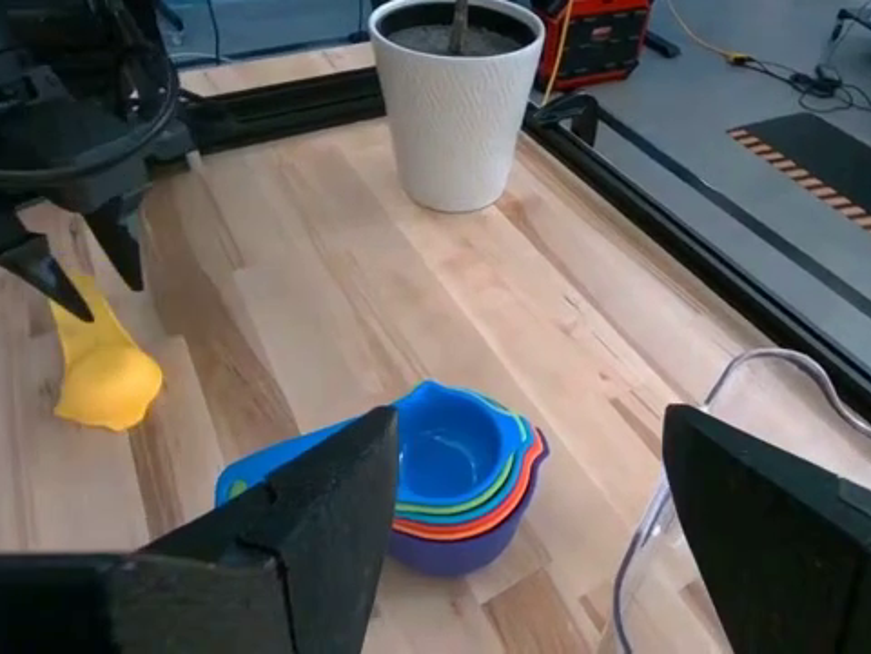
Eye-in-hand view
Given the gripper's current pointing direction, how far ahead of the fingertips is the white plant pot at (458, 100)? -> 35.5 cm.
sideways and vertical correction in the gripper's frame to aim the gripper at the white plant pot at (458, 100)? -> Left by 3.0 cm, up by 5.9 cm.
